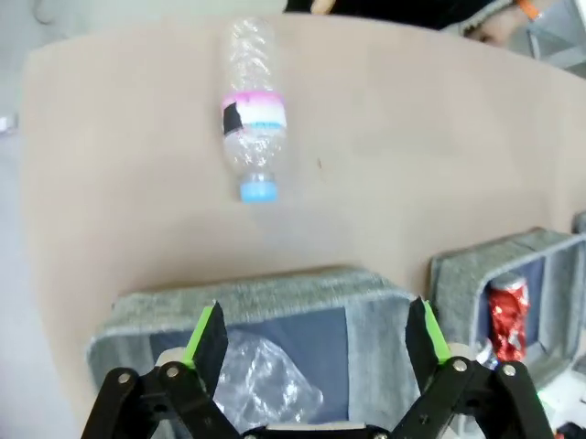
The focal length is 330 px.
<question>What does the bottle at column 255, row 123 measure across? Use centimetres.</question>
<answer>around 5.2 cm</answer>
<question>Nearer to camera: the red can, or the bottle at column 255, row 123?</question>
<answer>the bottle</answer>
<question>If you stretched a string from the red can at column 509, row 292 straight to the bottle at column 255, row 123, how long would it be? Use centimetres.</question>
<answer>around 35.4 cm</answer>
